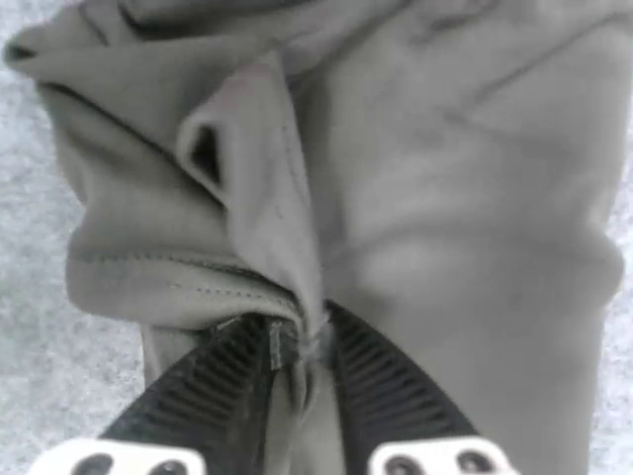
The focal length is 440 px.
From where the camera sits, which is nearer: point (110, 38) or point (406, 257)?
point (110, 38)

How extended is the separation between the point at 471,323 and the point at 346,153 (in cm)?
6.6

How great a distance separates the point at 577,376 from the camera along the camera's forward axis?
14.7cm

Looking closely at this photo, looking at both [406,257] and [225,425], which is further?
[406,257]

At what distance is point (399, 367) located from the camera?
0.100m

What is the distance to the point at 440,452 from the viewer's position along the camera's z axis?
0.074 meters

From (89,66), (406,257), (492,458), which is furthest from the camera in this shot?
(406,257)

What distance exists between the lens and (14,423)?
0.534 feet

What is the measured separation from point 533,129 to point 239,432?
0.104 m

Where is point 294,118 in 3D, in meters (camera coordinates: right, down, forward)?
(-0.008, -0.030, 0.113)

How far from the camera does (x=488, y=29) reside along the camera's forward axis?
0.109 meters

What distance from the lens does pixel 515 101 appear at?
117 mm

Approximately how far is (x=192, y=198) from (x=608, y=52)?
0.113 m

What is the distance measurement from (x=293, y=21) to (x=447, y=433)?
0.096m

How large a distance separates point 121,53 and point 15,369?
116 mm

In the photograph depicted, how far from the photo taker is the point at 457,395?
14.8 cm

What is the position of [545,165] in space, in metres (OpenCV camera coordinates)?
(0.060, -0.020, 0.123)

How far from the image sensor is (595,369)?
0.149 meters

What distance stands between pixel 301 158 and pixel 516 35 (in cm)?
6.1

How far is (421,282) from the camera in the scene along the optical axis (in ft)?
0.437

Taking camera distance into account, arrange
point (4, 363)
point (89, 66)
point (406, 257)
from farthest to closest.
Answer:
1. point (4, 363)
2. point (406, 257)
3. point (89, 66)

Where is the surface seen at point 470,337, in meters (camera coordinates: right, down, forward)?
(0.045, 0.032, 0.141)

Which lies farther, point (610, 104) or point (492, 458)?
point (610, 104)
